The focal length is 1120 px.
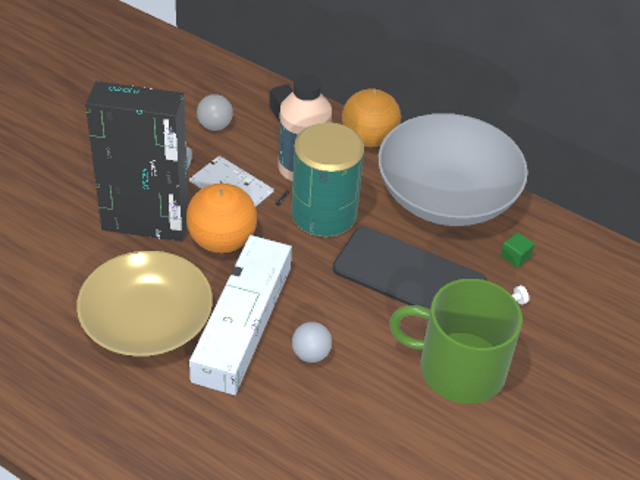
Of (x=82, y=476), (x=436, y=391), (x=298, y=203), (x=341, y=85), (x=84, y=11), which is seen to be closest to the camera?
(x=82, y=476)

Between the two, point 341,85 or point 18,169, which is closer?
point 18,169

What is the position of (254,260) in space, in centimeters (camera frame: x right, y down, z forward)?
(-6.8, 2.1, 116.7)

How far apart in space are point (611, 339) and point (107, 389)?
514 millimetres

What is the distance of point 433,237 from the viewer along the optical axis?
125.3cm

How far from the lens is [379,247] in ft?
4.026

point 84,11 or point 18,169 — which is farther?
point 84,11

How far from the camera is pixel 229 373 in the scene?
1.074 m

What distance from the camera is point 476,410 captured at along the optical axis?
110.3cm

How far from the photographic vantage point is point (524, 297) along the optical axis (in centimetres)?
118.1

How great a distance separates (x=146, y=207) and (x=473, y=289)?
357mm

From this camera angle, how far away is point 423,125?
51.89 inches

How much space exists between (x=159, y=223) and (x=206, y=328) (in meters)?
0.161

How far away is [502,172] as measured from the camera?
4.260 ft

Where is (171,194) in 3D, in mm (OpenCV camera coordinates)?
(-156, -48, 1174)

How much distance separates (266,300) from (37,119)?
413 mm

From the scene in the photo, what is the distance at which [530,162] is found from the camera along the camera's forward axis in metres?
1.703
